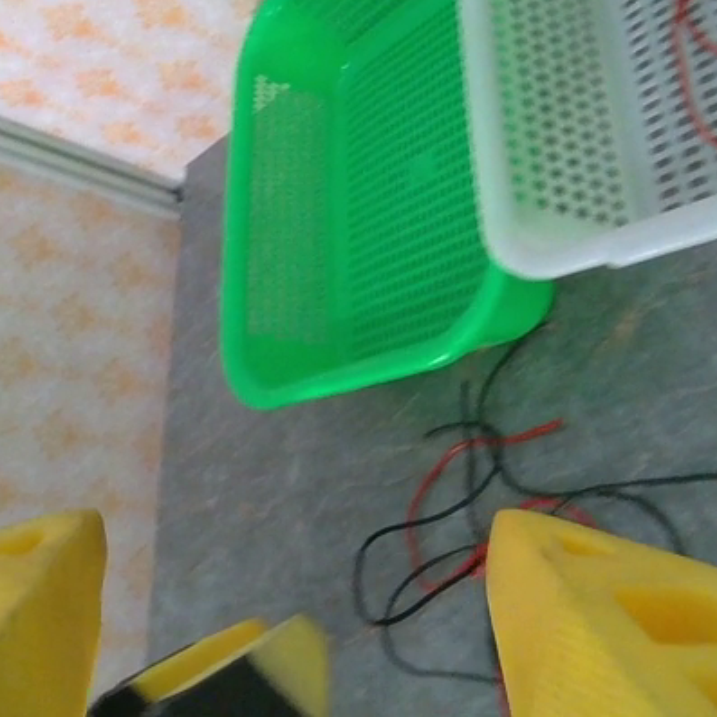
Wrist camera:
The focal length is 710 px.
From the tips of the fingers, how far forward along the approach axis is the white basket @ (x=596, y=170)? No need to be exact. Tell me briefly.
Around 12 inches to go.
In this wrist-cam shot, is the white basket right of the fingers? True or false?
true
